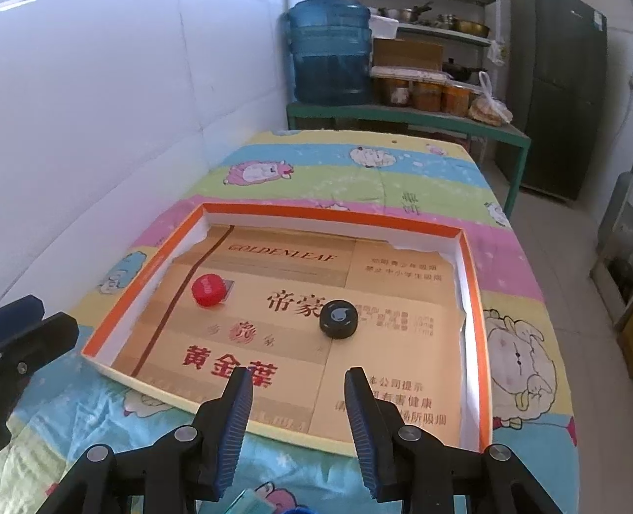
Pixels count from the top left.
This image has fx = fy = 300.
**Between the point at (512, 391) and the point at (272, 171), which is nearer the lens?**
The point at (512, 391).

**Checking: how far is the point at (509, 329) from my camera right now? (Unit: centimeters)**
23.0 cm.

**Please report the distance between the lens and the point at (54, 262). (Unit: centimeters)**
24.3 cm.

**Quick one: depth of the point at (193, 52)? (Unit: centimeters)**
42.0 cm.

**Report the depth value at the point at (199, 320). (Unit: centimeters)**
24.3 cm.

**Is the point at (290, 401) nearer than 8 cm to the camera or not? Write 1 for yes and 0 for no.**
0

**distance from the point at (509, 329) to the point at (54, 262)? (Unit: centimeters)**
46.4 cm.

